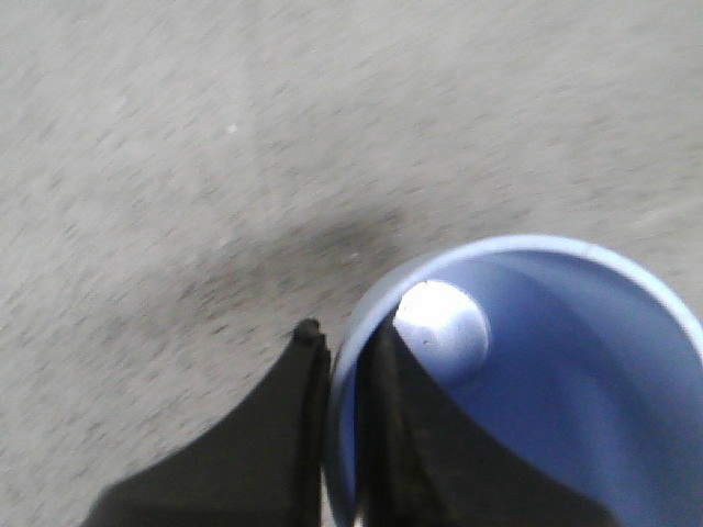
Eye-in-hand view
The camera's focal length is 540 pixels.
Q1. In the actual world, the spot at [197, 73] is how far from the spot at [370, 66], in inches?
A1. They're about 4 inches apart.

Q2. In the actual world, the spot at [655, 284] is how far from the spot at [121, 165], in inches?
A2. They're about 9 inches apart.

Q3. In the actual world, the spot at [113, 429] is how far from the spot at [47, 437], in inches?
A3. They're about 1 inch apart.

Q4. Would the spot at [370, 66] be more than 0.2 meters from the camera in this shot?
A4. Yes.

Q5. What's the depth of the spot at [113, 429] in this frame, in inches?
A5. The spot at [113, 429] sits about 10 inches away.

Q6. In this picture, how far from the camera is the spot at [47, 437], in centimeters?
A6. The spot at [47, 437] sits about 25 centimeters away.

